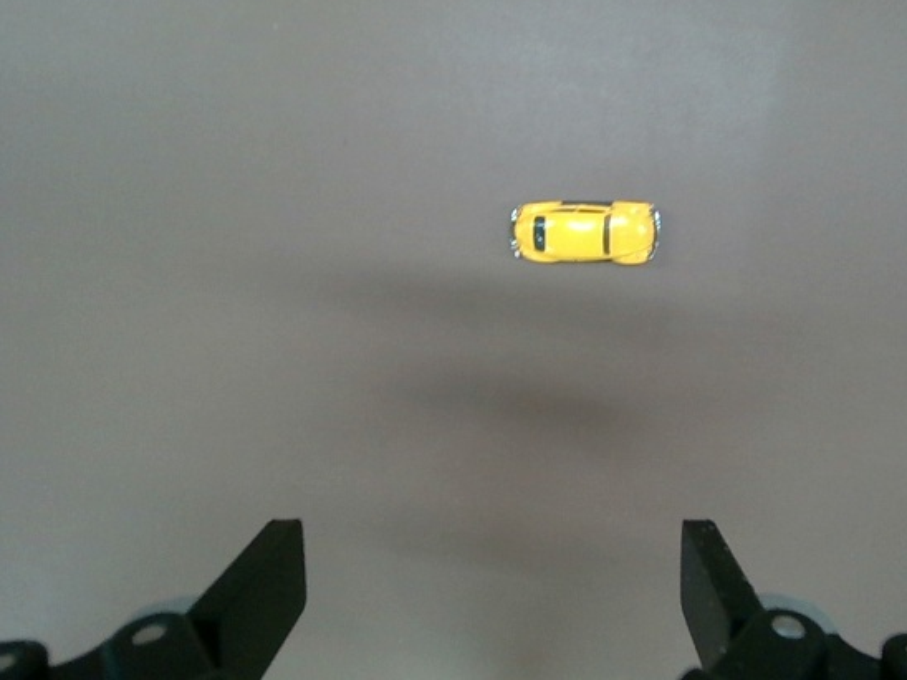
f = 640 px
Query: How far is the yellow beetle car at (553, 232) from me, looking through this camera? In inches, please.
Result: 17.4 inches.
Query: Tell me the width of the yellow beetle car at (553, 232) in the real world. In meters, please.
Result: 0.040 meters.
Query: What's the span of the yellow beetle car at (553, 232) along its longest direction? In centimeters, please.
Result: 10.3 centimeters.
